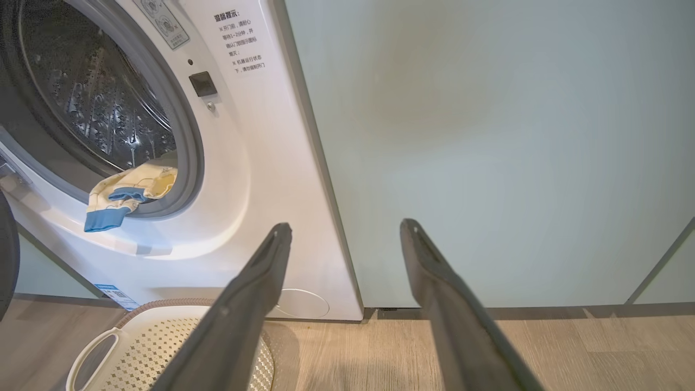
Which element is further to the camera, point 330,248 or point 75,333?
point 75,333

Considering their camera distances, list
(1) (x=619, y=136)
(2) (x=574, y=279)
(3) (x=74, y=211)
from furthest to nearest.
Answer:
(3) (x=74, y=211)
(2) (x=574, y=279)
(1) (x=619, y=136)

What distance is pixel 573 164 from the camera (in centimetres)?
25.7

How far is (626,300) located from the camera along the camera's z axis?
1.262ft

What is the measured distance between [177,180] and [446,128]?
1.132 ft

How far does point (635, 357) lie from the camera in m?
0.403

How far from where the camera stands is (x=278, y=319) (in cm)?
57.2

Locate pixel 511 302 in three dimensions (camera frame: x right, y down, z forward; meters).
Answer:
(0.263, 0.170, 0.417)

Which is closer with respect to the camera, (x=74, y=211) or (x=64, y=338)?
(x=74, y=211)

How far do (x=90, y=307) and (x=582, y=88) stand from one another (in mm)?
1097

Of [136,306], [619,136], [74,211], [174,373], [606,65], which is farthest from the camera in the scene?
[136,306]

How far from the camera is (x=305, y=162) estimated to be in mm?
291

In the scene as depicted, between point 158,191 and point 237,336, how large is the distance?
420mm

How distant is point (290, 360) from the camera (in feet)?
1.654

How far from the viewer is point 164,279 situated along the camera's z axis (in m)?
0.501

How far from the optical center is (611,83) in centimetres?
20.8

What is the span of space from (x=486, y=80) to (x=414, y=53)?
2.58 inches

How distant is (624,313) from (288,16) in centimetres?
70.8

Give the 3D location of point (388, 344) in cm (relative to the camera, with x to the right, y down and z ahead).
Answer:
(7.8, 27.8, 49.4)

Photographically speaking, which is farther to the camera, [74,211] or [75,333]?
[75,333]

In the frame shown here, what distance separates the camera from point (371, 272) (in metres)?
0.405

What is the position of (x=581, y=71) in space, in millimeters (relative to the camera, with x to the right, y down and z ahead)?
(190, -102, 206)

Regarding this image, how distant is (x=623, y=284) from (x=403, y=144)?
39.7 centimetres
